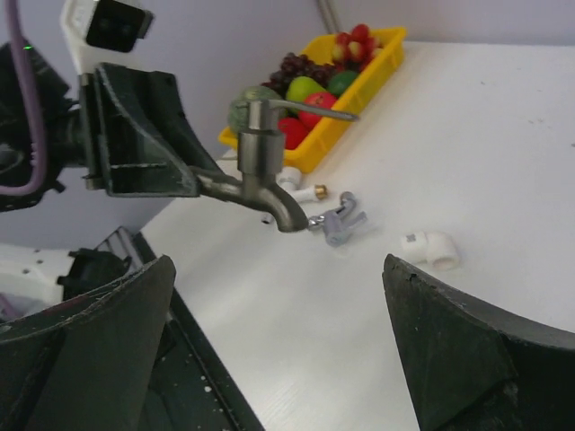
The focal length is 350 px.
- whats the distance gripper tips -> the white elbow fitting at (432, 247)
A. 103 mm B. 176 mm C. 298 mm
- C
